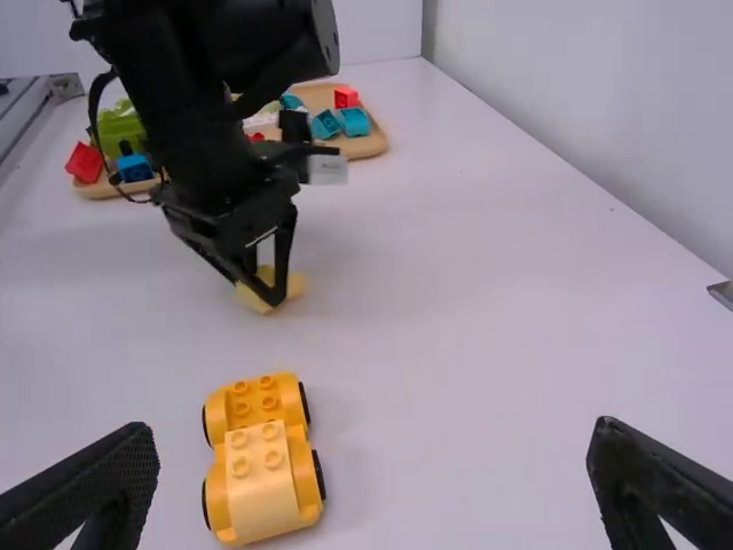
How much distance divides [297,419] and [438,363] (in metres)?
0.110

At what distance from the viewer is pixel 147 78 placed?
0.240 meters

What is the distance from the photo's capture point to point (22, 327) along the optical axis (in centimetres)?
35.5

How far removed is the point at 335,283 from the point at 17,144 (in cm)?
53.4

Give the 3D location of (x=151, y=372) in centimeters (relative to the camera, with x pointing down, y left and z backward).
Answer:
(6.6, 15.4, -31.8)

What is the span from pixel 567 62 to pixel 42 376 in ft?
2.054

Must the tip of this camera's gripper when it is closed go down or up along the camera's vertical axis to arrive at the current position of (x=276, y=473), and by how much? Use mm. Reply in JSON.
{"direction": "down", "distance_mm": 60}

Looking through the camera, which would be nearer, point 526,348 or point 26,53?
point 526,348

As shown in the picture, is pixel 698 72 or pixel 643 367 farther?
pixel 698 72

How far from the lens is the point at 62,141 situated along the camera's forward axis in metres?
0.630

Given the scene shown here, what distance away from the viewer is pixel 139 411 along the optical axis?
0.965 ft

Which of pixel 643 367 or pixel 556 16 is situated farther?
pixel 556 16

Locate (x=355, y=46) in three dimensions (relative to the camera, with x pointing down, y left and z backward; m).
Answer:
(-0.442, 0.023, -0.843)

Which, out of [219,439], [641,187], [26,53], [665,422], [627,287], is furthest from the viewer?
[26,53]

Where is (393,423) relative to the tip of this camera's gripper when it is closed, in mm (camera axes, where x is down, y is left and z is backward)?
(55, -15, -189)

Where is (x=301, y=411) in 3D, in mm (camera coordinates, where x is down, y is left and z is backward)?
(76, 38, -261)

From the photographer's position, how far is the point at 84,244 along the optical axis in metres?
0.440

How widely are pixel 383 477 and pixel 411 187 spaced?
33.3 cm

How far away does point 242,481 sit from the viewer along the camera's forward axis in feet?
0.710

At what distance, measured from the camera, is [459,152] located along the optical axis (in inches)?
22.40

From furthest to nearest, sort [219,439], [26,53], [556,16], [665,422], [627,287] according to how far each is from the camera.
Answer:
[26,53], [556,16], [627,287], [665,422], [219,439]

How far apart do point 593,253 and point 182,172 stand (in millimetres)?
350

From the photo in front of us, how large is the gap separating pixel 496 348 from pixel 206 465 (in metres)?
0.208

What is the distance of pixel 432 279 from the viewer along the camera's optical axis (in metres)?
0.387

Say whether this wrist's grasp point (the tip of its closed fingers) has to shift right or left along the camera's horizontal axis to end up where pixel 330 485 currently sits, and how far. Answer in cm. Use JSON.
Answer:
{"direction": "left", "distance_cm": 2.2}

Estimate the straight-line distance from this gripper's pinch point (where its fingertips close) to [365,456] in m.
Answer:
0.186

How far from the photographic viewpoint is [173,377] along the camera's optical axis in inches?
12.39
